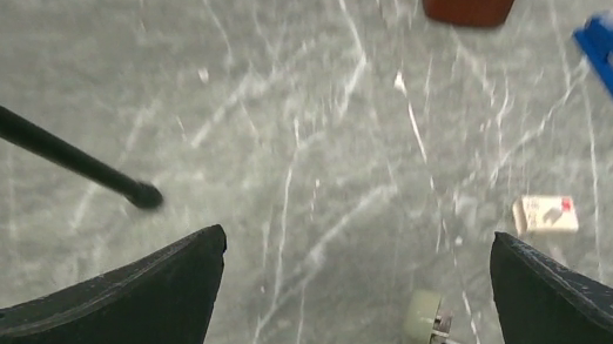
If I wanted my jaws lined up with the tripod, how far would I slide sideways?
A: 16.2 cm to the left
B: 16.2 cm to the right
A
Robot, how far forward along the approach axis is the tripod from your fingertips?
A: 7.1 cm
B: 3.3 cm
A
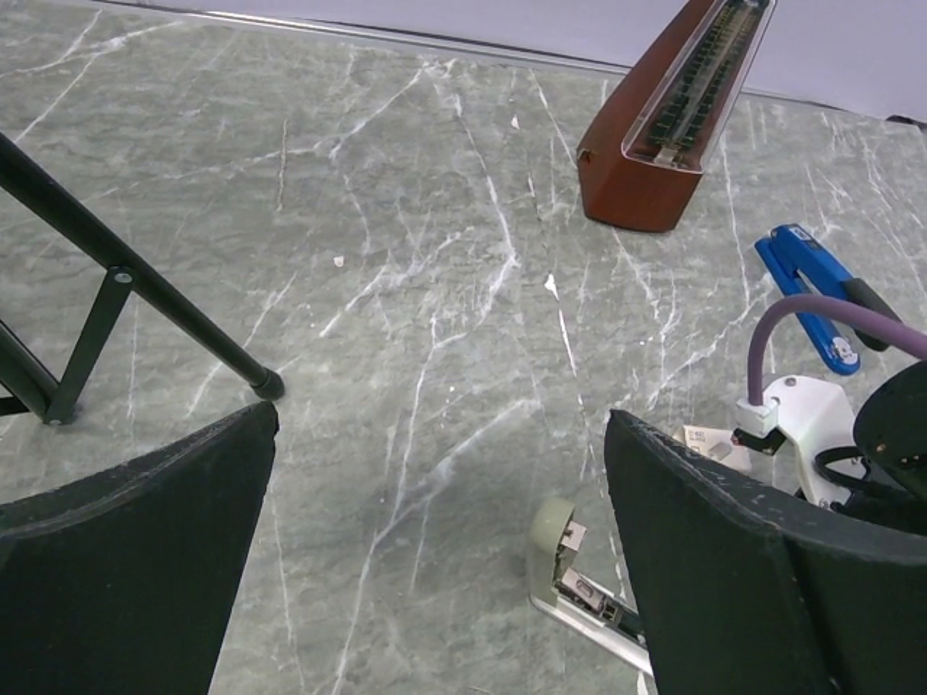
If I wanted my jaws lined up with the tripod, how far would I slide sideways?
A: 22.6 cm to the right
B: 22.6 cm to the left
B
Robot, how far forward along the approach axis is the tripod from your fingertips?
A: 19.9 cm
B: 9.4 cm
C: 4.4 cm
B
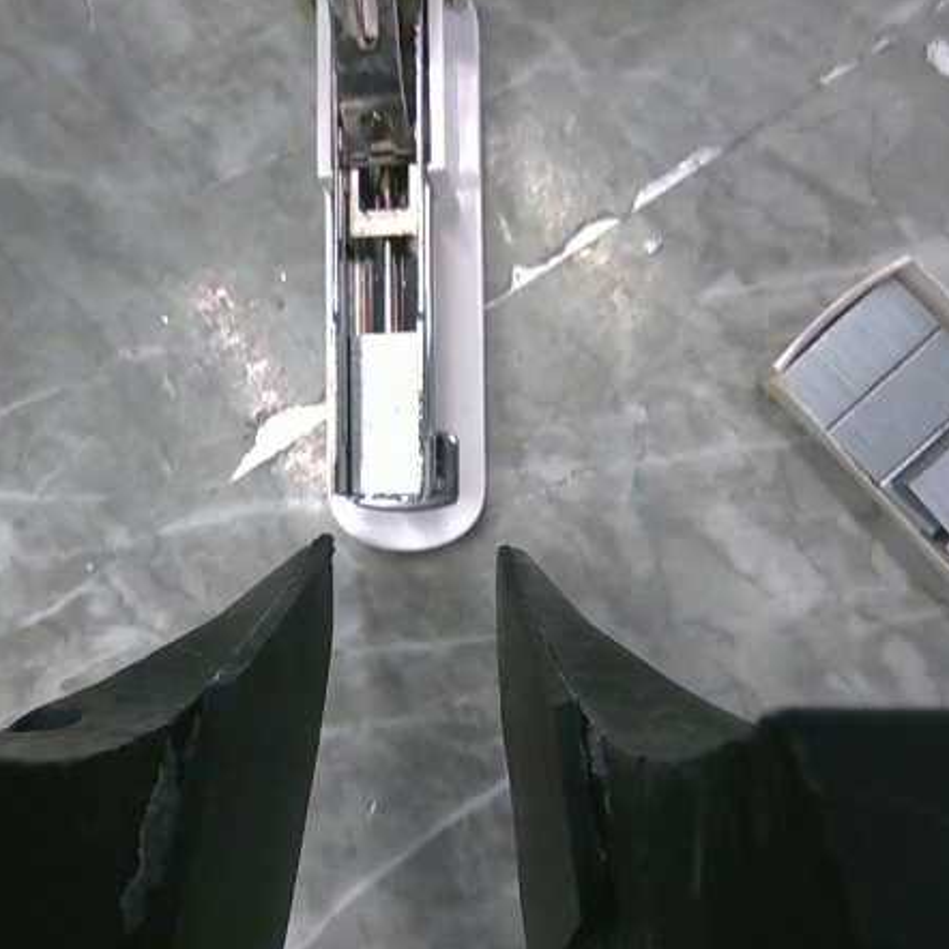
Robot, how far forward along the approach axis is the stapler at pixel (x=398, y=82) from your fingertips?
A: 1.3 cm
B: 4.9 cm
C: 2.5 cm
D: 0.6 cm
B
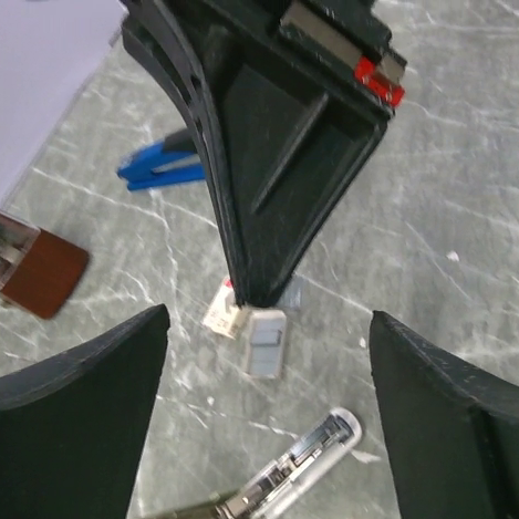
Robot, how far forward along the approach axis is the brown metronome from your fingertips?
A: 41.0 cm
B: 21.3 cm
B
